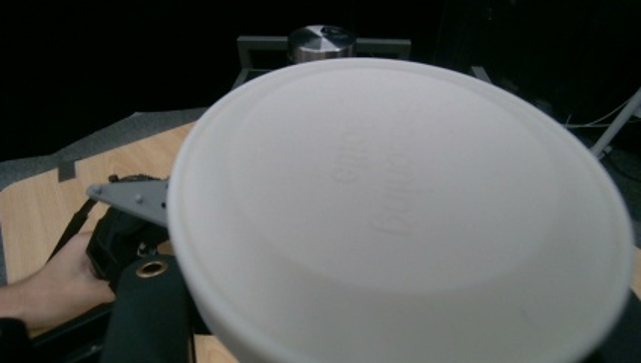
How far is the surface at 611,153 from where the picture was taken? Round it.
168cm
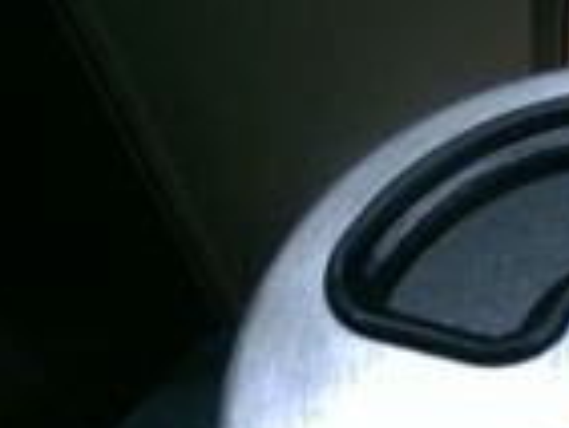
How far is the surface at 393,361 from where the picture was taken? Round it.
7cm
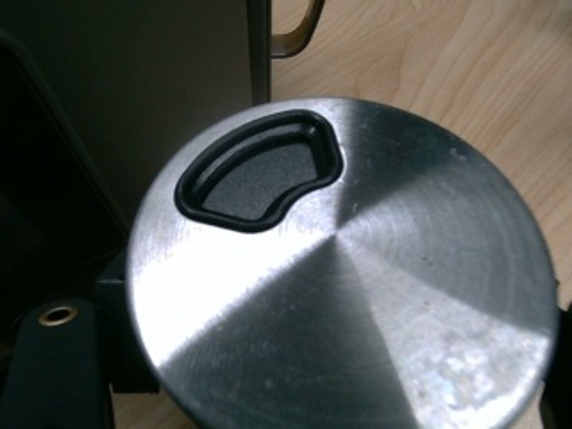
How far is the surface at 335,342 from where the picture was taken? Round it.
6cm
